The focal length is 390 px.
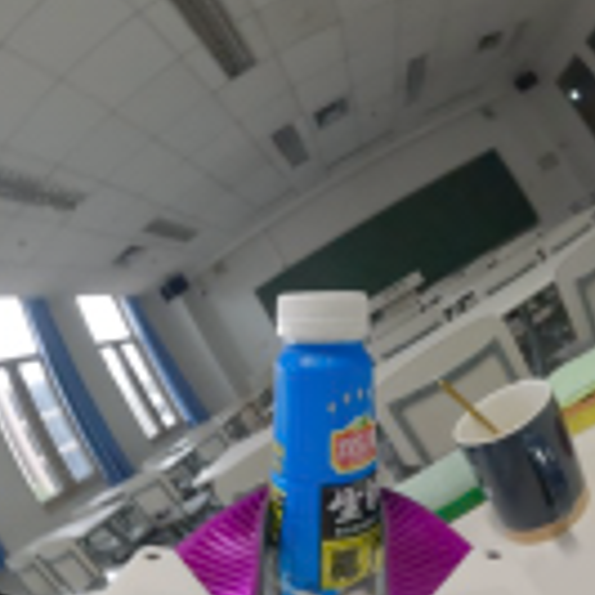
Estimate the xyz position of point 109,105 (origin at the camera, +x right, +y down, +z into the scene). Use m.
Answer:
(-1.369, -1.424, 2.336)

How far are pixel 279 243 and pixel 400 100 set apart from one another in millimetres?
2806

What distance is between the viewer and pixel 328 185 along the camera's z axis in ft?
19.566

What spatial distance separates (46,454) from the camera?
9.423 ft

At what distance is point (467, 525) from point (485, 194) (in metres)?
6.032

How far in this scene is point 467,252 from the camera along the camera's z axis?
5.286 m

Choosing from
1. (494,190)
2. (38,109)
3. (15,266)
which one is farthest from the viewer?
(494,190)

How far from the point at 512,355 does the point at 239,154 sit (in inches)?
148.00

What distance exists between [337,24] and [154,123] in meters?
1.770

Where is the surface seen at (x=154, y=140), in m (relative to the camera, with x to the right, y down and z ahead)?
(-1.245, -1.376, 3.043)

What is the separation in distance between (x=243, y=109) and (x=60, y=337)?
9.850ft

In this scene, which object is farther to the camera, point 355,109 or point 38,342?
point 355,109

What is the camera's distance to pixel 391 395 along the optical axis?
3.266ft

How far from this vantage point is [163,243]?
4.869m

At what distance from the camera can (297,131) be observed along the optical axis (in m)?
4.326

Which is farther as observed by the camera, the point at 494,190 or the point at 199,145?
the point at 494,190

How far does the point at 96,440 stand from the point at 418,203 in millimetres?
5164

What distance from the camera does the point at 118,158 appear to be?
9.648 ft

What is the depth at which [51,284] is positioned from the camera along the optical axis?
12.436ft

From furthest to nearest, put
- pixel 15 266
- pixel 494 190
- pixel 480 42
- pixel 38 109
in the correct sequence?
1. pixel 494 190
2. pixel 480 42
3. pixel 15 266
4. pixel 38 109

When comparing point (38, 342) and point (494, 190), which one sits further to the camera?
point (494, 190)

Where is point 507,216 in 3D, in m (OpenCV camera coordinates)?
(3.138, -1.306, 5.257)

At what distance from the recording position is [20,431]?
271.5cm
